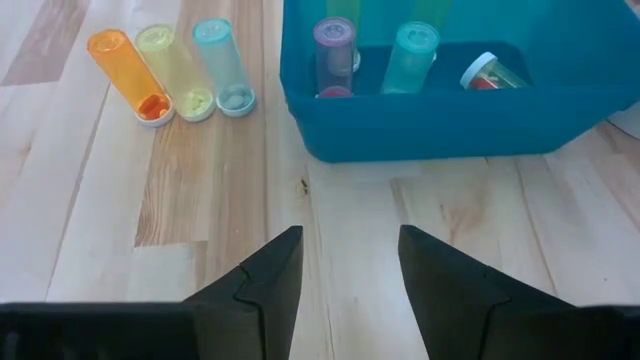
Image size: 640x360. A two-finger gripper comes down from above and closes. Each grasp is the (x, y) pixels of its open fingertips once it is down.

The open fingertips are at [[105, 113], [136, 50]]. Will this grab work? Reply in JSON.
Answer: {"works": true}

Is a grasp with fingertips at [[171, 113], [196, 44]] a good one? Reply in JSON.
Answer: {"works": true}

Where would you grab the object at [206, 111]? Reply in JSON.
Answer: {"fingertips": [[111, 104], [244, 50]]}

